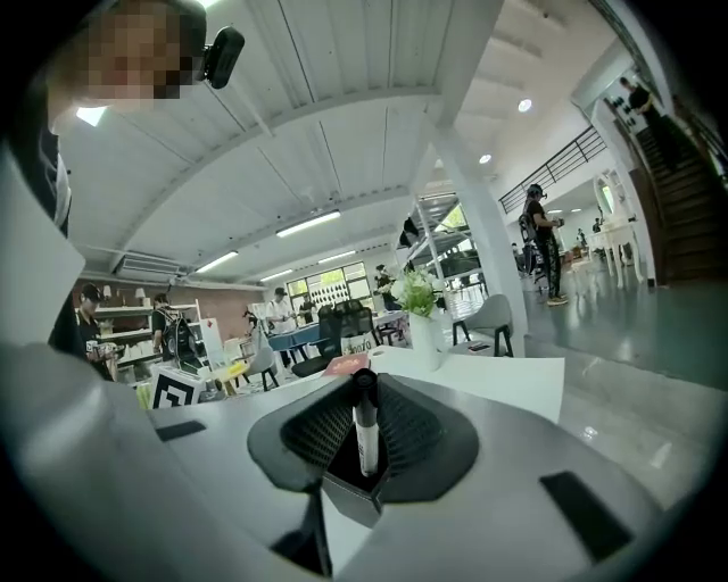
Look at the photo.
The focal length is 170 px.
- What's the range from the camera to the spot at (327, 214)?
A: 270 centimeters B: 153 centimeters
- A
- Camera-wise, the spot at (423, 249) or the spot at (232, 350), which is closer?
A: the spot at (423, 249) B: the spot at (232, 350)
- A
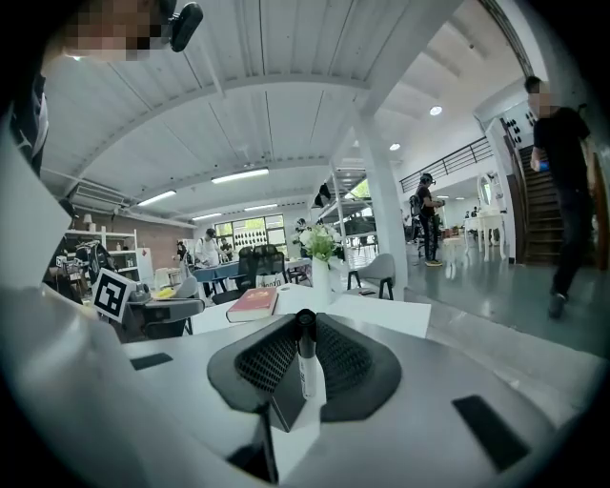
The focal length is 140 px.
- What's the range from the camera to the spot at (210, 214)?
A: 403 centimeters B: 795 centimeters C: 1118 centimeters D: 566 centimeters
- A
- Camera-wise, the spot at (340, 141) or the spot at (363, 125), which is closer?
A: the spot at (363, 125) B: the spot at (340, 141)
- A
